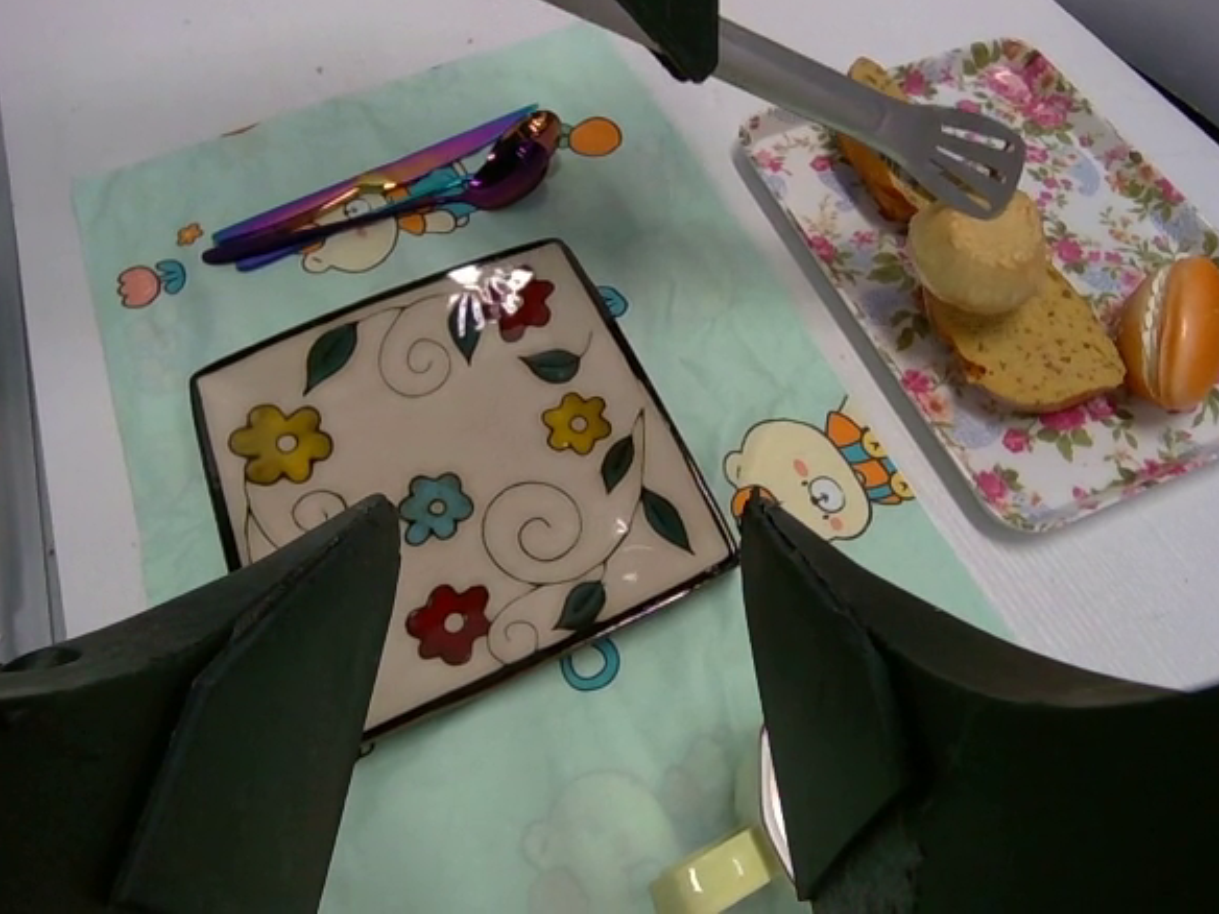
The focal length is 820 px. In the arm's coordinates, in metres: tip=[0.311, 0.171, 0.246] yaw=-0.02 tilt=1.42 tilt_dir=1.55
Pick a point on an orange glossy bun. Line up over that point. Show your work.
Orange glossy bun: at (1176, 324)
Spot straight below the gripper: (589, 736)
Error right in the image ≈ 0.276 m
Error up in the image ≈ 0.174 m
Image right, in the arm's axes = (cos(yaw), sin(yaw)) = (cos(-0.02), sin(-0.02)) = (1.000, -0.020)
Image up, in the arm's axes = (-sin(yaw), cos(yaw)) = (0.020, 1.000)
Move = error right · image right + error up · image up = 0.276 · (1.000, -0.020) + 0.174 · (0.020, 1.000) = (0.279, 0.168) m
Target = tip + move = (0.311, 0.171) + (0.279, 0.168) = (0.590, 0.339) m
Length of the move = √(0.279² + 0.168²) = 0.326 m
Lined up before moving (within 0.02 m)? 0.326 ≥ 0.02, so no
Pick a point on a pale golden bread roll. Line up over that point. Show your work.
Pale golden bread roll: at (902, 205)
Spot straight below the gripper: (589, 736)
Error right in the image ≈ 0.172 m
Error up in the image ≈ 0.274 m
Image right, in the arm's axes = (cos(yaw), sin(yaw)) = (cos(-0.02), sin(-0.02)) = (1.000, -0.020)
Image up, in the arm's axes = (-sin(yaw), cos(yaw)) = (0.020, 1.000)
Move = error right · image right + error up · image up = 0.172 · (1.000, -0.020) + 0.274 · (0.020, 1.000) = (0.177, 0.271) m
Target = tip + move = (0.311, 0.171) + (0.177, 0.271) = (0.488, 0.442) m
Length of the move = √(0.177² + 0.271²) = 0.324 m
Lined up before moving (within 0.02 m)? 0.324 ≥ 0.02, so no
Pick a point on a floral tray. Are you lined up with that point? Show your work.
Floral tray: at (481, 393)
Spot straight below the gripper: (589, 736)
Error right in the image ≈ -0.057 m
Error up in the image ≈ 0.165 m
Image right, in the arm's axes = (cos(yaw), sin(yaw)) = (cos(-0.02), sin(-0.02)) = (1.000, -0.020)
Image up, in the arm's axes = (-sin(yaw), cos(yaw)) = (0.020, 1.000)
Move = error right · image right + error up · image up = -0.057 · (1.000, -0.020) + 0.165 · (0.020, 1.000) = (-0.054, 0.166) m
Target = tip + move = (0.311, 0.171) + (-0.054, 0.166) = (0.257, 0.337) m
Length of the move = √((-0.054)² + 0.166²) = 0.175 m
Lined up (within 0.02 m)? 0.175 ≥ 0.02, so no
